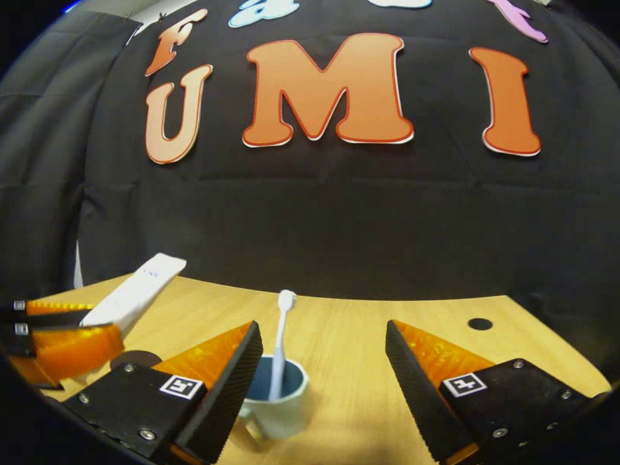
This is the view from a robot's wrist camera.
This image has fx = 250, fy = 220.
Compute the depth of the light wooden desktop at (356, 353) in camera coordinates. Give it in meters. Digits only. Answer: 0.337
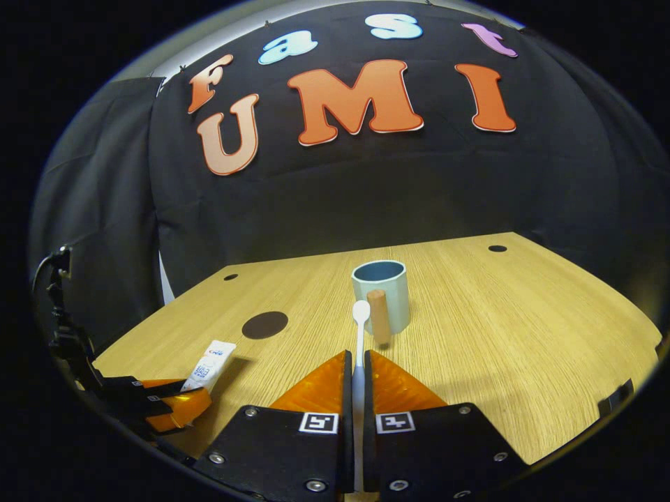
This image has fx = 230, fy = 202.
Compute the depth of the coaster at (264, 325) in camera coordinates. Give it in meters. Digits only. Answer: 0.370
